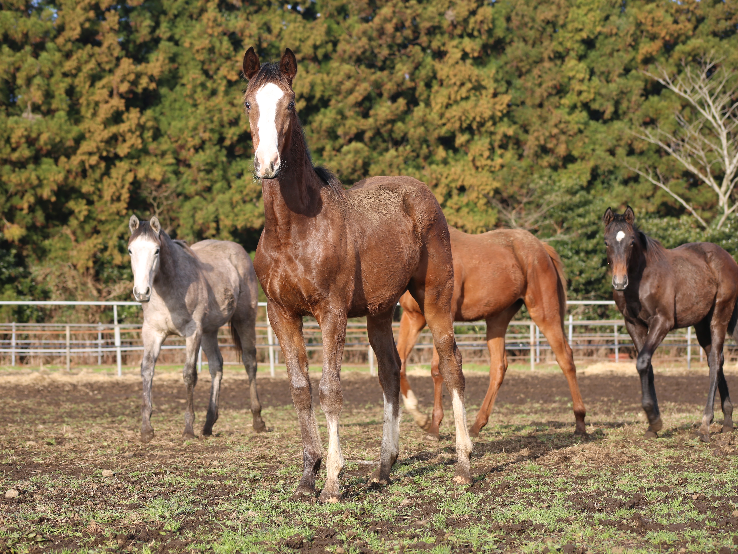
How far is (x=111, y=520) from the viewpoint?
819 cm

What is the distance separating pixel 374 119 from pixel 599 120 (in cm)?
924

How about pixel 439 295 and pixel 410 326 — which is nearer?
pixel 439 295

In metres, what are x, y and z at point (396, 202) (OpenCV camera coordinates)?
(0.22, -0.59, 10.99)

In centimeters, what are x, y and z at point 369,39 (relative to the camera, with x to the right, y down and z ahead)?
(3, -847, 4972)

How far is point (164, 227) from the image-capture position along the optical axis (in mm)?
47851

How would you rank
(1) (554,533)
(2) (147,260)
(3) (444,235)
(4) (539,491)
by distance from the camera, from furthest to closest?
(2) (147,260), (3) (444,235), (4) (539,491), (1) (554,533)

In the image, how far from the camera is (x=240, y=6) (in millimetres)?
50069

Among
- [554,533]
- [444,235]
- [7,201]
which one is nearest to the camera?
[554,533]

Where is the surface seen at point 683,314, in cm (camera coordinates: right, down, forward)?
(344, 41, 1529)

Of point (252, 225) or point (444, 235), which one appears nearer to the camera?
point (444, 235)

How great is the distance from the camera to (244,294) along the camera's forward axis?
62.3 ft

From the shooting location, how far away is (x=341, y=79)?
47.8 meters

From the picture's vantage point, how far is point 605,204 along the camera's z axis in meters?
46.1

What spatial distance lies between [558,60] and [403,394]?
37.2 meters

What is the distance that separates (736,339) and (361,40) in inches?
1301

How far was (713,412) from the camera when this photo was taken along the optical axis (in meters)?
14.3

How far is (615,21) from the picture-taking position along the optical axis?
166ft

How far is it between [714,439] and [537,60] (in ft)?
127

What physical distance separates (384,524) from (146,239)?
8215 millimetres

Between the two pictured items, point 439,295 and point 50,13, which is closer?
point 439,295

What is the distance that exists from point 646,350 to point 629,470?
3561 mm

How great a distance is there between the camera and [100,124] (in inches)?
1747
